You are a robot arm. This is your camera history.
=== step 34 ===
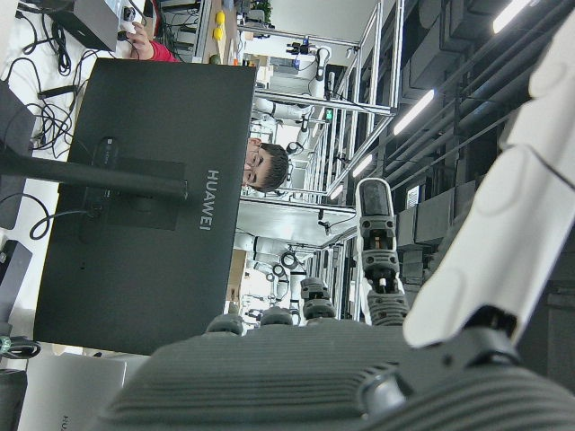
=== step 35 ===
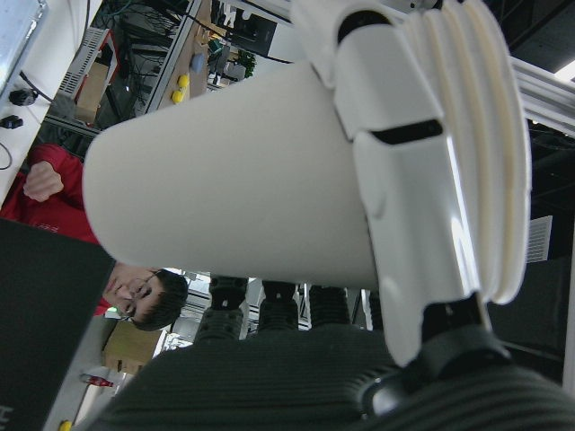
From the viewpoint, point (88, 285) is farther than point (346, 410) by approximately 18.3 in.
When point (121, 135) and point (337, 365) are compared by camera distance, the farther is point (121, 135).
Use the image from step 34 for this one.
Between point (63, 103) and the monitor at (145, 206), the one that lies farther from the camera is point (63, 103).
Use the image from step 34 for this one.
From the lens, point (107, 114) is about 30.1 in away.
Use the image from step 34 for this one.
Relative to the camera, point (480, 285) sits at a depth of 4.1 in.
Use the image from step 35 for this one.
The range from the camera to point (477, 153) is 3.5 in.
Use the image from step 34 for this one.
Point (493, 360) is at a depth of 3.6 in.
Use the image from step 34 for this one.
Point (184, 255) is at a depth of 27.6 in.
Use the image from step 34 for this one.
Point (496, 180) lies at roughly 5.9 in from the camera.
